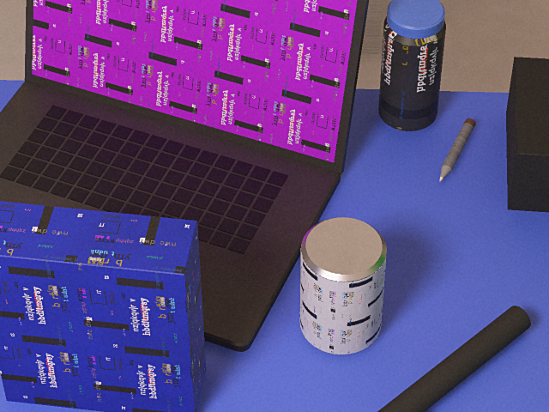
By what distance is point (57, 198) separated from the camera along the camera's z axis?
1.498 m

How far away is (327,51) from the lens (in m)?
1.462

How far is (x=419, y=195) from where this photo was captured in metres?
1.516

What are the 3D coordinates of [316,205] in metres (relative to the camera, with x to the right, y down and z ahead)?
(0.040, 0.000, 1.491)

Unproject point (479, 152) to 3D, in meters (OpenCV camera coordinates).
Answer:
(0.208, -0.054, 1.556)

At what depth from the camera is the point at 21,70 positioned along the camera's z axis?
2860 mm

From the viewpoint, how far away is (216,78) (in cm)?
152.4

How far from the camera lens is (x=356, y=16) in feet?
4.702

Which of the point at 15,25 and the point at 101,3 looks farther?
the point at 15,25

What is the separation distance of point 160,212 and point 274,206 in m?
0.110

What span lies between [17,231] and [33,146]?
1.111 feet

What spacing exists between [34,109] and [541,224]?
20.78 inches

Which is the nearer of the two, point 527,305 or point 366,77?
point 527,305

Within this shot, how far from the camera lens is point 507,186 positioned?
152.0cm

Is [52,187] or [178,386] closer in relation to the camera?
[178,386]

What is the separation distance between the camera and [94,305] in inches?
48.47

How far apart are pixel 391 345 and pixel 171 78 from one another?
0.364 m
